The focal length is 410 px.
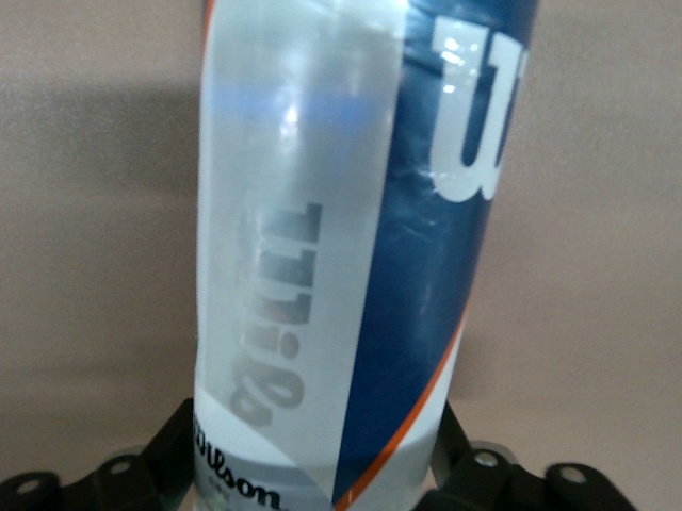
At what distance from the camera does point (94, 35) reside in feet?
0.40

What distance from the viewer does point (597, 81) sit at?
13.1 cm

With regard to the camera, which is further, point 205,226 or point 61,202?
point 61,202

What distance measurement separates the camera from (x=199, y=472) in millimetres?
114

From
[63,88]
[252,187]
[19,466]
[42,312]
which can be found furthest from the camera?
[19,466]

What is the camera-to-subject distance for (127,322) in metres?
0.15

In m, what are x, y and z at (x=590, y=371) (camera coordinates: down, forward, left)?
(0.046, 0.166, -0.100)

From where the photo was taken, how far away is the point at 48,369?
15.8cm

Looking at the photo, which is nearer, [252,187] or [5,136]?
[252,187]

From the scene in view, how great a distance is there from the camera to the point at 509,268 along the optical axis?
0.15 metres

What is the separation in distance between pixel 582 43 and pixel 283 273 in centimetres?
11.7

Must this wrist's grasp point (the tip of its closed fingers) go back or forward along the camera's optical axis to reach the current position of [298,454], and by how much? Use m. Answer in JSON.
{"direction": "back", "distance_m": 0.055}

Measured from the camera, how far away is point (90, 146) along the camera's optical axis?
133 millimetres

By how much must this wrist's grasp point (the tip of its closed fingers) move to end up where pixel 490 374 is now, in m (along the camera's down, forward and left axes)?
(-0.013, 0.000, -0.070)

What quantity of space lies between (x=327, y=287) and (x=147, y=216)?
0.254 ft

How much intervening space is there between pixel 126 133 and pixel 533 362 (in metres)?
0.17

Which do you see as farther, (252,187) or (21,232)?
(21,232)

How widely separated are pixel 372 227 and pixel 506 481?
0.228 feet

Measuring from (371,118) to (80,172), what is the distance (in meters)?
0.10

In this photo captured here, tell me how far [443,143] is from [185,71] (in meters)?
0.08

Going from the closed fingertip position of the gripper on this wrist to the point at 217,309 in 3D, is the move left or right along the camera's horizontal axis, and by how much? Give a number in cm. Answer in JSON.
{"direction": "left", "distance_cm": 2.2}

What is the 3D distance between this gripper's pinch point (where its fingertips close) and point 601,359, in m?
0.12

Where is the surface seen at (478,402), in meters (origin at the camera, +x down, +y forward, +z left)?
(0.059, 0.166, -0.055)

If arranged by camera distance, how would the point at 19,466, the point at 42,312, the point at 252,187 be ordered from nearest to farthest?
the point at 252,187
the point at 42,312
the point at 19,466

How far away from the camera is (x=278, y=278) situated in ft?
0.33

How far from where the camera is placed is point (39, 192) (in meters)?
0.14

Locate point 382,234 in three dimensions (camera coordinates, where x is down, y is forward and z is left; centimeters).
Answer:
(-0.5, 10.0, -0.9)
